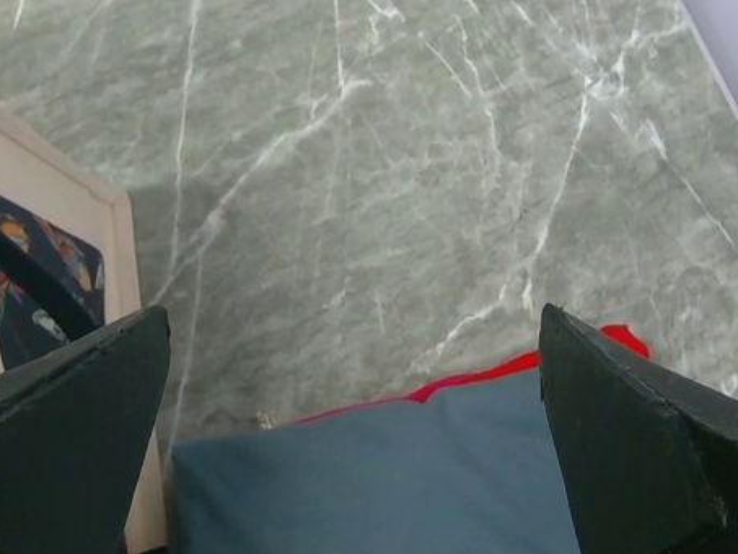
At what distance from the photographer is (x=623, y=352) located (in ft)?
0.370

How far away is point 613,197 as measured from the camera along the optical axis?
0.426 m

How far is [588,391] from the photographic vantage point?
11.3 cm

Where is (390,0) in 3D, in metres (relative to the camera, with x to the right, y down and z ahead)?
(0.016, -0.212, 0.481)

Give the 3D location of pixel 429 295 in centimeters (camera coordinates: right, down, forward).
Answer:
(3.9, 1.2, 41.8)

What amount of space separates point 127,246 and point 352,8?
244mm

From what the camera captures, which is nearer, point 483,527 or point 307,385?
point 483,527

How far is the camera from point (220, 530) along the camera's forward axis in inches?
13.51

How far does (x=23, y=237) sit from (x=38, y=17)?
11.19 inches

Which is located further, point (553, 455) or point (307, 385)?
point (307, 385)

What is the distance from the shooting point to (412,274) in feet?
1.385

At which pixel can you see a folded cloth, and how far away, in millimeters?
(369, 517), 329 millimeters

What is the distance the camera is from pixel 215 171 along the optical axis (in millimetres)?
454

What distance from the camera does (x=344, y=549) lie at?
32.8 cm

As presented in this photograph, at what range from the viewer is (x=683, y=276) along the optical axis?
1.340 feet

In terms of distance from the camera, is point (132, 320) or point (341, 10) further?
point (341, 10)

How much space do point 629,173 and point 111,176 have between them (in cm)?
36.4

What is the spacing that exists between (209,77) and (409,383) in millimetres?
270
